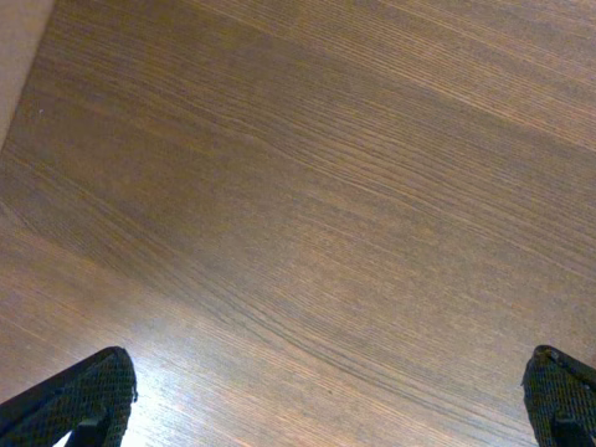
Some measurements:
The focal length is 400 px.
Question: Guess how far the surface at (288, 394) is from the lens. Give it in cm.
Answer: Looks like 38.0 cm.

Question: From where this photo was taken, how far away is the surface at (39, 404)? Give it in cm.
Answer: Roughly 7.0 cm from the viewpoint.

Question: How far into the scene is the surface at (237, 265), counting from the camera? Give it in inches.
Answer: 15.5 in from the camera.

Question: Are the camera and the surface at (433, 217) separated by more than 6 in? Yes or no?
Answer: Yes.

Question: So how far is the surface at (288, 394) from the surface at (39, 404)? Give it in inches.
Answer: They're about 13.3 in apart.

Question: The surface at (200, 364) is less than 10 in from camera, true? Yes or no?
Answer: No.

